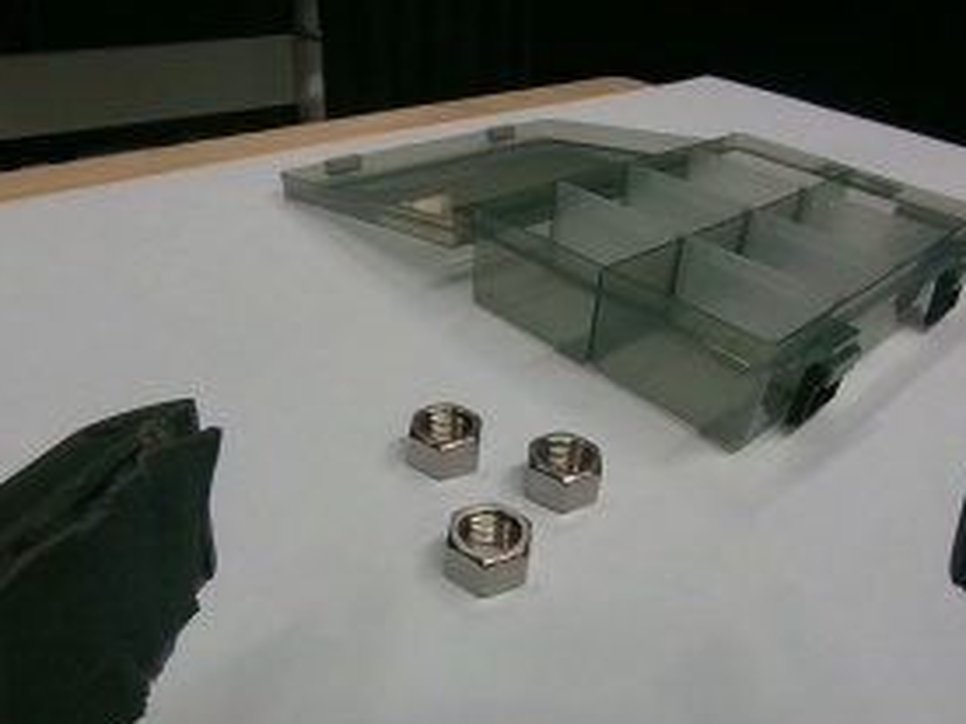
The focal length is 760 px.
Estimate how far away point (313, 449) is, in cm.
22.9
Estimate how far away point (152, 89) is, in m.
1.65
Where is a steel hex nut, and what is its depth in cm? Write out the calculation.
Pixel: (446, 424)
Edge pixels: (407, 440), (477, 440)
Size in pixels = 477 - 407 = 70 px
Physical size ≈ 2.0 cm
Distance from the camera = focal length * physical size / size in pixels = 760 * 2.0 / 70 = 21.7 cm
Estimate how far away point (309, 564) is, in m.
0.19
